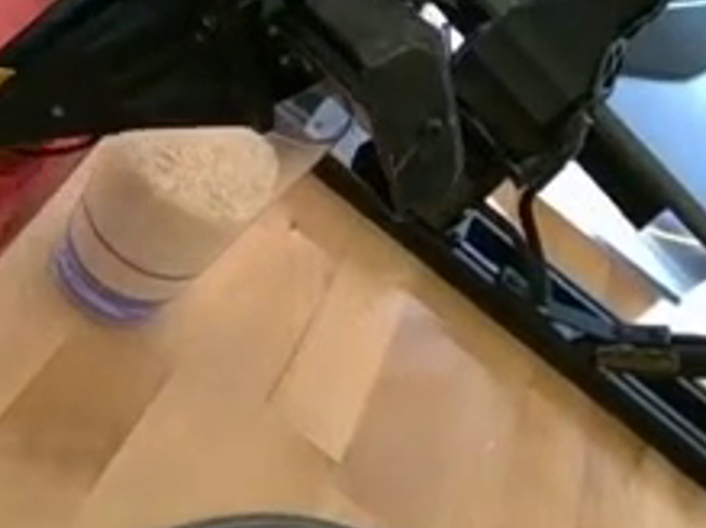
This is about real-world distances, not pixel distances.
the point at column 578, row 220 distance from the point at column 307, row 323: 32.7 cm
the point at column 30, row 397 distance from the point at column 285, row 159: 14.8 cm
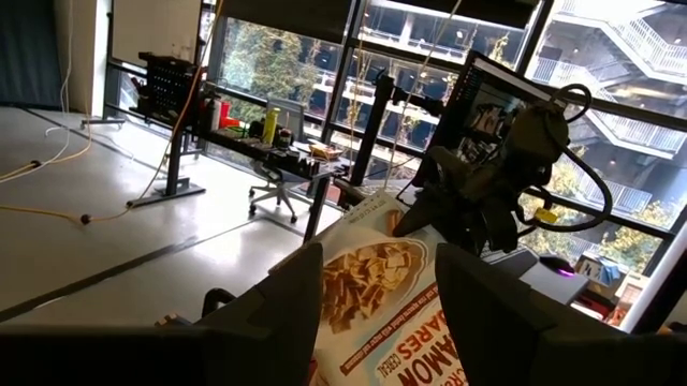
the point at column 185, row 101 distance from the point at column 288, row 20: 169.8 cm
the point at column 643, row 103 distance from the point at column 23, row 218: 439.2 cm
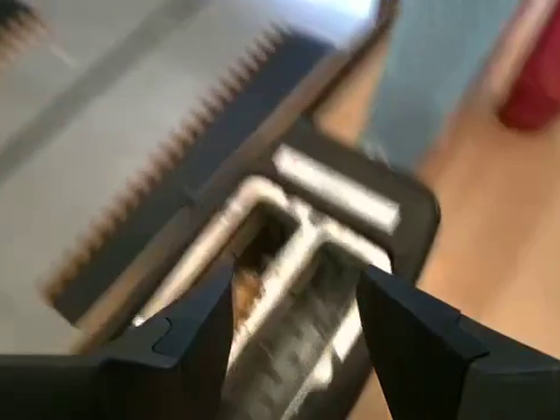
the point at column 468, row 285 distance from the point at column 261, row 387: 24.4 cm
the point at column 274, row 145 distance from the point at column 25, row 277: 128.7 cm
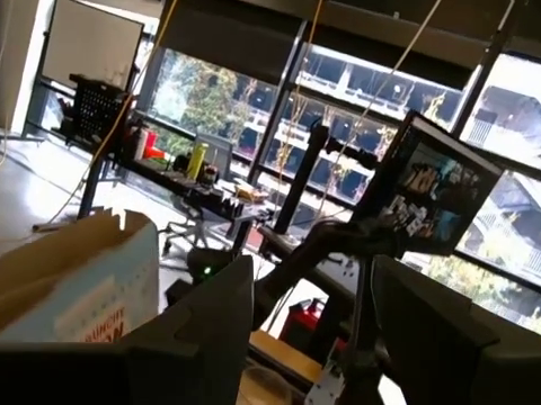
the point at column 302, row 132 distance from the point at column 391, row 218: 251.1 cm
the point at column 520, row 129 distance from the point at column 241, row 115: 237.9 cm
